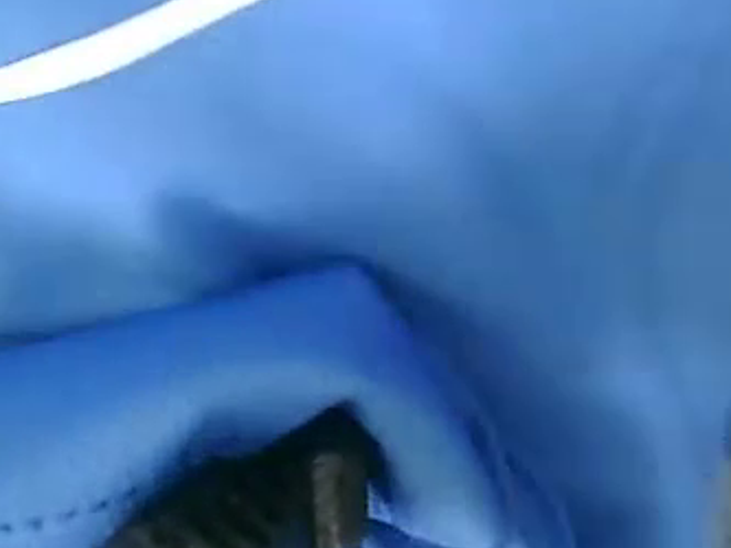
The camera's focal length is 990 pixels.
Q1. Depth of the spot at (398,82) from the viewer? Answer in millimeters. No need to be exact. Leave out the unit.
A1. 110

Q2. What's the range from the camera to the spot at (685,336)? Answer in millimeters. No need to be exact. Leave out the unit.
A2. 120

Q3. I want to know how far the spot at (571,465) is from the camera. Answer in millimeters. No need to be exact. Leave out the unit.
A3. 132

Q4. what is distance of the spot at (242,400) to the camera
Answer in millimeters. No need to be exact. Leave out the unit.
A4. 114

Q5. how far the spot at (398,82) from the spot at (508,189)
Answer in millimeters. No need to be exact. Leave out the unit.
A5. 18

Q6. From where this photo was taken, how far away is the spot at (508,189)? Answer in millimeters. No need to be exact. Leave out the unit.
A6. 115

